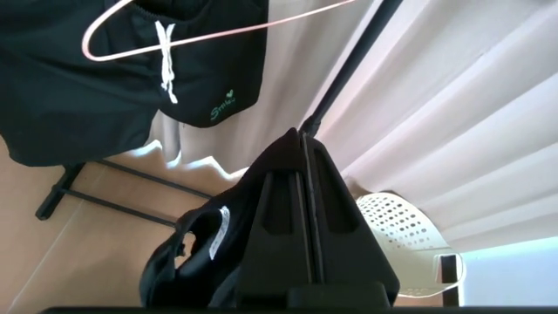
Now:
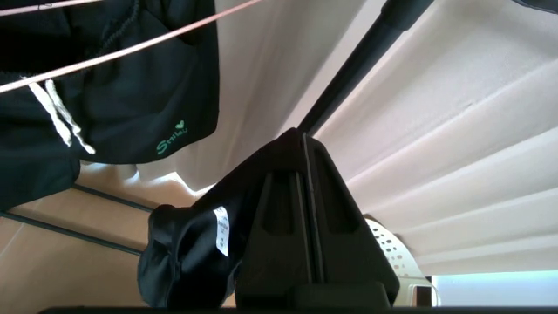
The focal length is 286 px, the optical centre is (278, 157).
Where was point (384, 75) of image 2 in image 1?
[405, 40]
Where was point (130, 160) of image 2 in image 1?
[192, 121]
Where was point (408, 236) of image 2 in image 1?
[430, 209]
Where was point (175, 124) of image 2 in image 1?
[226, 92]
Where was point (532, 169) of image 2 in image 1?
[542, 119]
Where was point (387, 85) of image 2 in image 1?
[408, 49]
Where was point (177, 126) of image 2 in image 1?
[227, 94]
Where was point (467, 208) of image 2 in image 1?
[486, 169]
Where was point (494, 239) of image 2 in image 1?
[515, 202]
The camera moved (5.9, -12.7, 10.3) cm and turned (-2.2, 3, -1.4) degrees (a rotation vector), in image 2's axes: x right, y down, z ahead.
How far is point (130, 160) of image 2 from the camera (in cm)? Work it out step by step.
In image 1: (192, 121)
Lens distortion: small
Without the rotation = (192, 121) rotated by (2.2, -3, 1.4) degrees = (176, 107)
Parallax in y = 107 - 160 = -53 px
Pixels from centre = 107 - 157 = -50 px
Depth = (focal length × move down - pixels from centre × move ahead) / parallax = (286 × (-12.7) - (-50) × 10.3) / (-53) = (-3632.2 - (-515)) / (-53) = -3117.2 / (-53) = 58.8 cm
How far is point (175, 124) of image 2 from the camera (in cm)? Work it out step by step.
In image 1: (226, 92)
Lens distortion: small
Without the rotation = (226, 92) rotated by (2.2, -3, 1.4) degrees = (212, 78)
Parallax in y = 78 - 124 = -46 px
Pixels from centre = 78 - 157 = -79 px
Depth = (focal length × move down - pixels from centre × move ahead) / parallax = (286 × (-12.7) - (-79) × 10.3) / (-46) = (-3632.2 - (-813.7)) / (-46) = -2818.5 / (-46) = 61.3 cm
